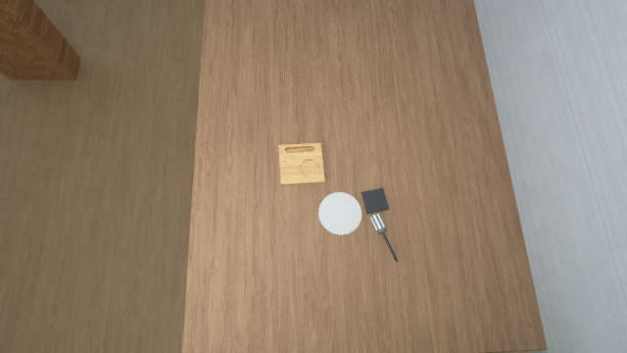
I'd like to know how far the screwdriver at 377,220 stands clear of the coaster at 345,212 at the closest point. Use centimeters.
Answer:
2 centimeters
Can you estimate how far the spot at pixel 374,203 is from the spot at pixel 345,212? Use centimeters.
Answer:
7 centimeters
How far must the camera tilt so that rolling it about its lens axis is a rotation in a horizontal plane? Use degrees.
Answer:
19 degrees
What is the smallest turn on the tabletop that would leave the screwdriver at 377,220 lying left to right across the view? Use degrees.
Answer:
66 degrees
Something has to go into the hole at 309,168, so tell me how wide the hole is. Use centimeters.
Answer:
5 centimeters
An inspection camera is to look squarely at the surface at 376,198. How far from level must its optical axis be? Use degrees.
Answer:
90 degrees
